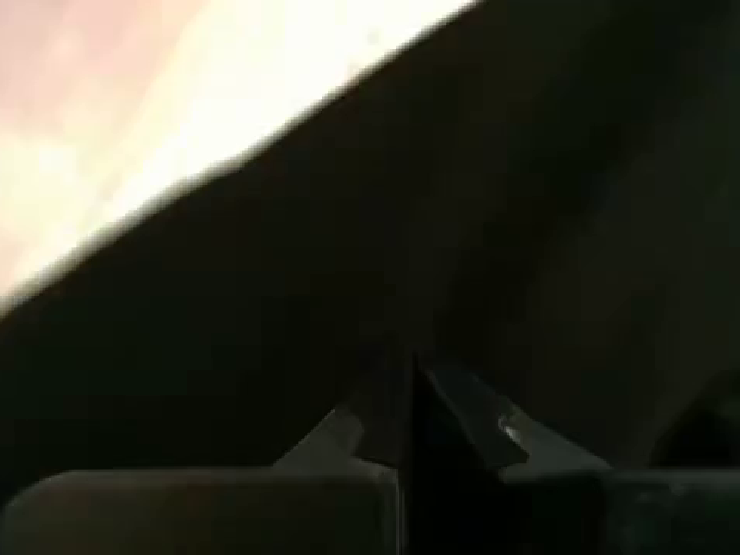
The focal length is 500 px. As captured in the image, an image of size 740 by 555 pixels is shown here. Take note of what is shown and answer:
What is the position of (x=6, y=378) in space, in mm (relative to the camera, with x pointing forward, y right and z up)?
(139, -103, -29)

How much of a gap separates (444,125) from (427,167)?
0.049ft

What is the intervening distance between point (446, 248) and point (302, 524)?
131 millimetres

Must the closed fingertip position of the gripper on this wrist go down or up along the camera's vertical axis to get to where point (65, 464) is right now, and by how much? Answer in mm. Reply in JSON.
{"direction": "down", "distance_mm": 33}

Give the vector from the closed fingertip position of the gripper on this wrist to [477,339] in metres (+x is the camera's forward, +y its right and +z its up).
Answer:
(0.051, 0.026, 0.000)

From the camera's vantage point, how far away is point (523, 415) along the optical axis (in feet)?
0.239

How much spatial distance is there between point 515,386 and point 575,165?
77 mm

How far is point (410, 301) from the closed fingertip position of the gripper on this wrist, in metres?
0.050

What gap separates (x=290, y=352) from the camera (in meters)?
0.151

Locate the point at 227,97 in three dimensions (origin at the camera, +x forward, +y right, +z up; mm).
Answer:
(151, -43, 54)

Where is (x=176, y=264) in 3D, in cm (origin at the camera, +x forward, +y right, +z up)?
(14.7, -5.7, 0.4)

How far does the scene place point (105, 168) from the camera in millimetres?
145

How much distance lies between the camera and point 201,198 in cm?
14.9

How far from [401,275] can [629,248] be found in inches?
3.21

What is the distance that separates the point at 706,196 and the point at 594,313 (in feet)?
0.199

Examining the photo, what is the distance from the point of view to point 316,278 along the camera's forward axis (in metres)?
0.153

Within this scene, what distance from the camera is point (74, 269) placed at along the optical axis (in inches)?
5.62

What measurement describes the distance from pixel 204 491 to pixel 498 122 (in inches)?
6.13

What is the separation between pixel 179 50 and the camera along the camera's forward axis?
0.149 metres

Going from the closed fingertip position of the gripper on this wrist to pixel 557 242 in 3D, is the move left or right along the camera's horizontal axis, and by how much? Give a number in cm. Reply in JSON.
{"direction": "right", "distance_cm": 5.4}

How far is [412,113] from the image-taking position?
0.160m

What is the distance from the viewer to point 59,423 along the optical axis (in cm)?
14.0
